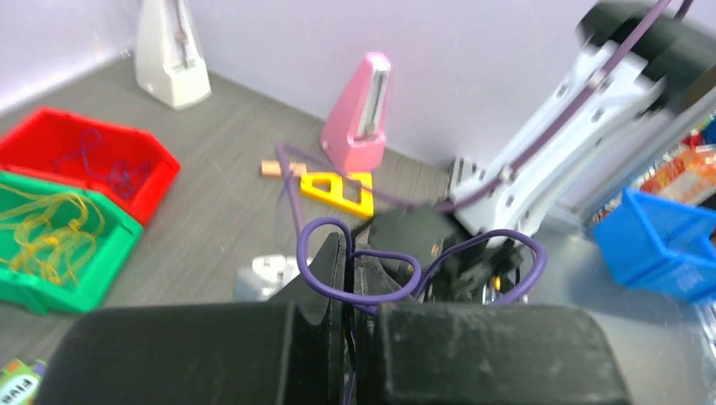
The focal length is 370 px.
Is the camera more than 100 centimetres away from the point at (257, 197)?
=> nope
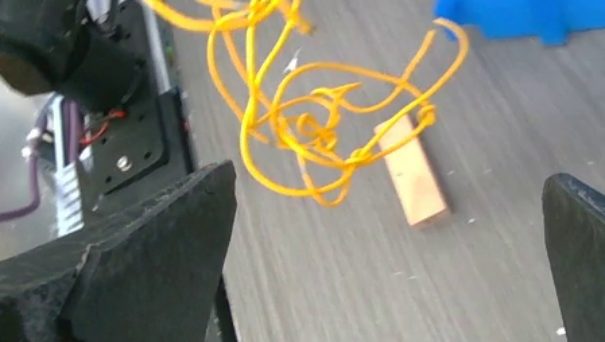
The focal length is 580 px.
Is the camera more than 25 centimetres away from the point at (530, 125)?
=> yep
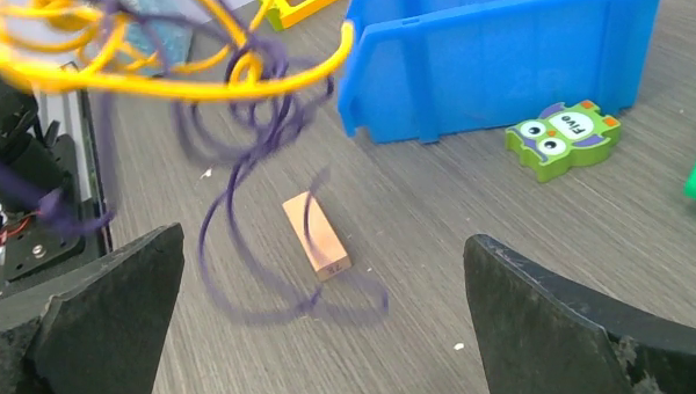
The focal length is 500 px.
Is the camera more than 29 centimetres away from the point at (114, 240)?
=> yep
